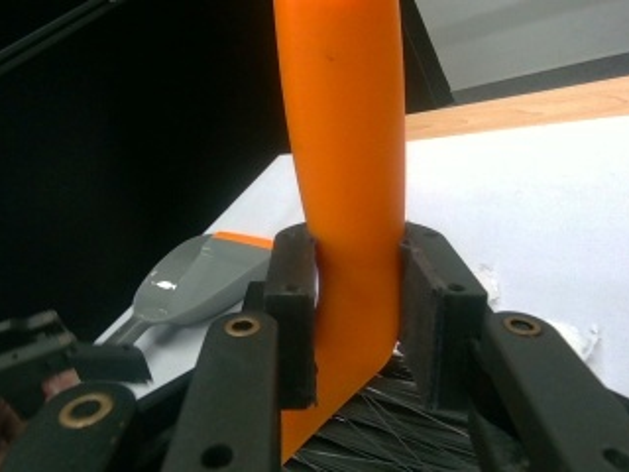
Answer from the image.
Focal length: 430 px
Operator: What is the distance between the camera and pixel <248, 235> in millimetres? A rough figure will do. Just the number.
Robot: 523
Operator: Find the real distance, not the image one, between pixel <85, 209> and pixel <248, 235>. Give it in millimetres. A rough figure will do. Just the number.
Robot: 452
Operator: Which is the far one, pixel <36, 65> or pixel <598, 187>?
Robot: pixel <36, 65>
